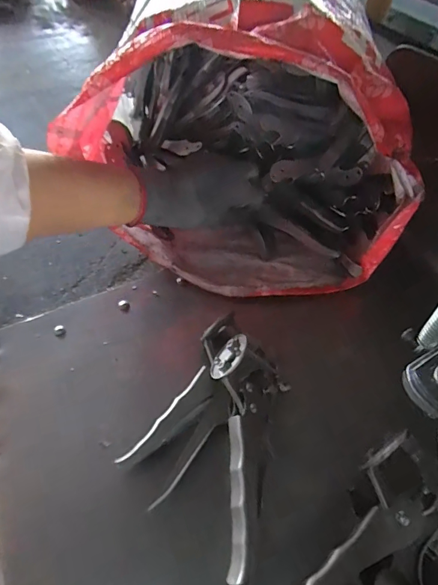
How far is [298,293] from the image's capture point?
437 millimetres

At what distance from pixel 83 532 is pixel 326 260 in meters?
0.347

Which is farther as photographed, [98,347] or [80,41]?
[80,41]

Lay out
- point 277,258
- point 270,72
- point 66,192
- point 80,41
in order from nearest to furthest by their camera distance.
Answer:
point 66,192 < point 270,72 < point 277,258 < point 80,41

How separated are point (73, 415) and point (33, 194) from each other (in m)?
0.193

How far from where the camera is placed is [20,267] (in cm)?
46.7

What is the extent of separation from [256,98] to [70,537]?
438 mm

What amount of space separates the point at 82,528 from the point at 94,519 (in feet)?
0.034

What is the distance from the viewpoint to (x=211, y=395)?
0.356 meters

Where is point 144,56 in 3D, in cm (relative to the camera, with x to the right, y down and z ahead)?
(-5.2, -16.5, 27.6)

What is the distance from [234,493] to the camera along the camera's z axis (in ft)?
1.012

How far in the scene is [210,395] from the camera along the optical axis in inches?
14.02

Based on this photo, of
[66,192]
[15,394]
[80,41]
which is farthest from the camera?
[80,41]

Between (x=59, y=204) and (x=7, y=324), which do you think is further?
(x=7, y=324)

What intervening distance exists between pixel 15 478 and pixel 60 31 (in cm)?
97.9

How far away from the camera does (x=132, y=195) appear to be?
35.4 centimetres

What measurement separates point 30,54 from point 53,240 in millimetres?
630

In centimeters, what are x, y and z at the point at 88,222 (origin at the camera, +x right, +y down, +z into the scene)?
(-11.1, -6.0, 34.4)

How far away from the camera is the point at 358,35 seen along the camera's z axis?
0.345 metres

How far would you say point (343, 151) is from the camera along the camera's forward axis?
1.512ft

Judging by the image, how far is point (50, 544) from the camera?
32.0 centimetres

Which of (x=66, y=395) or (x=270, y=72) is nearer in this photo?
(x=66, y=395)

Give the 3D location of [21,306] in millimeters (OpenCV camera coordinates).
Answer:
(-209, 15, 431)
